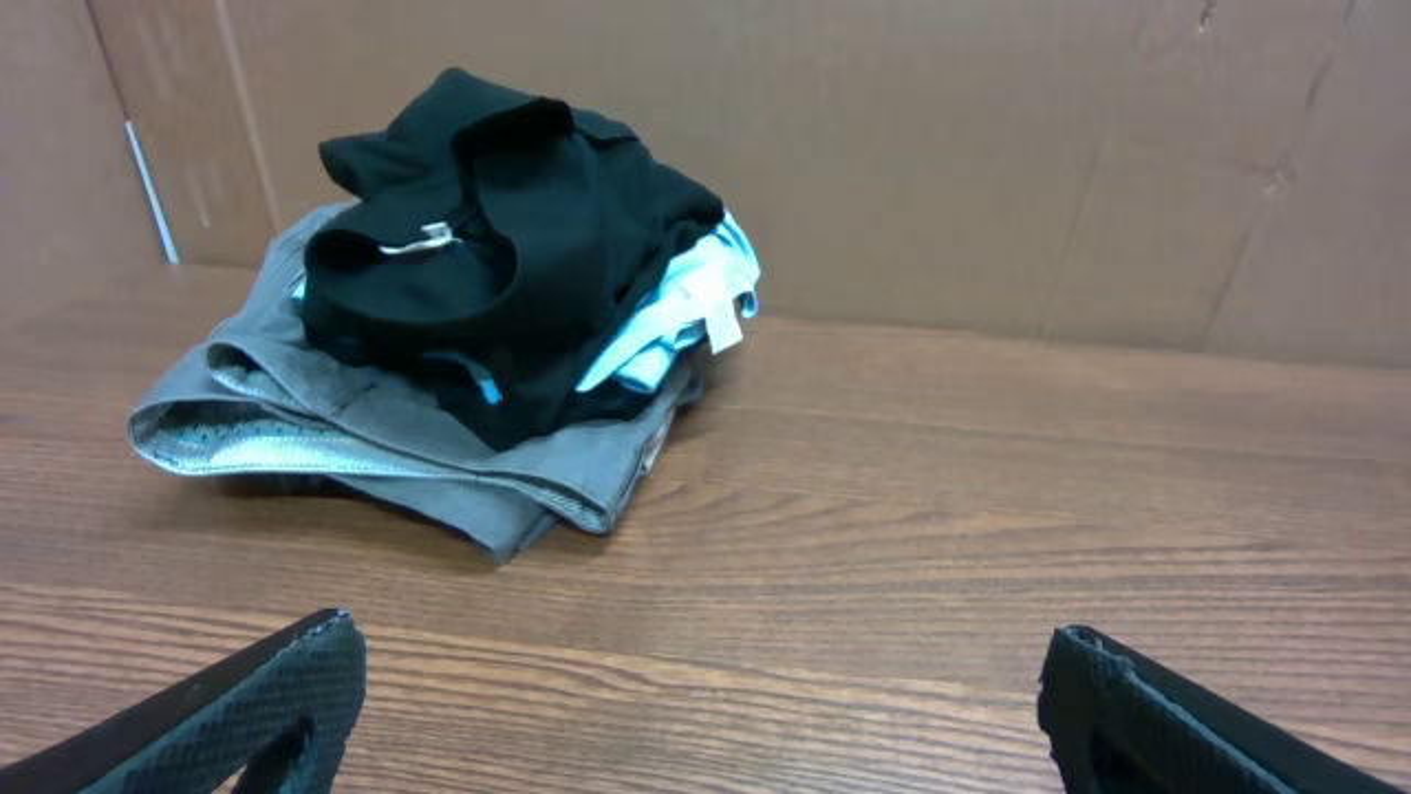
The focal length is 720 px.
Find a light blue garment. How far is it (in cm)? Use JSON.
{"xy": [684, 318], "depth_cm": 38.5}
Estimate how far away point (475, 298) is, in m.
0.31
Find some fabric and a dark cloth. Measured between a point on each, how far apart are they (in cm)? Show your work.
Fabric: pixel (256, 409), depth ≈ 34.2 cm
Dark cloth: pixel (569, 212), depth ≈ 34.3 cm
Gap across the image ≈ 17.8 cm
Depth gap = 34.3 − 34.2 = 0.1 cm
Distance = √(gap across the image² + depth gap²) = √(17.8² + 0.1²) = 17.8 cm
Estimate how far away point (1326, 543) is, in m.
0.39
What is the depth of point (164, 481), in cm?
38.2
